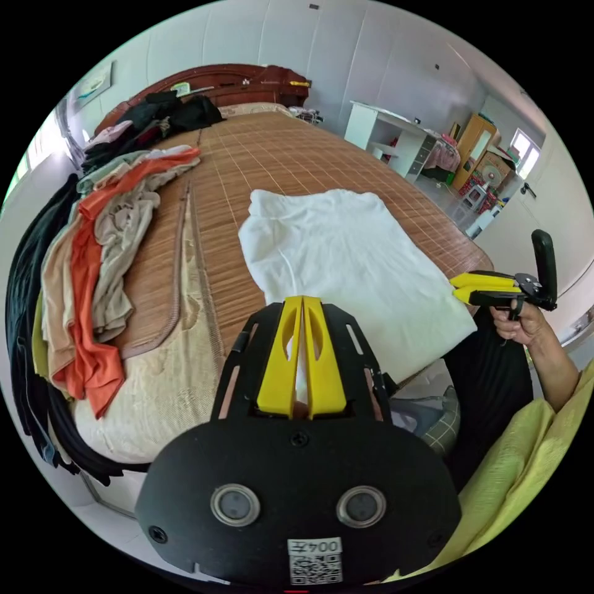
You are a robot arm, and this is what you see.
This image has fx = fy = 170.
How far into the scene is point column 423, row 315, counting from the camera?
0.237 m
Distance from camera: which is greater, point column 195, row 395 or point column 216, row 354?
point column 216, row 354
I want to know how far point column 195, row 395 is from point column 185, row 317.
0.126 m
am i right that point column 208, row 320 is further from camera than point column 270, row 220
no
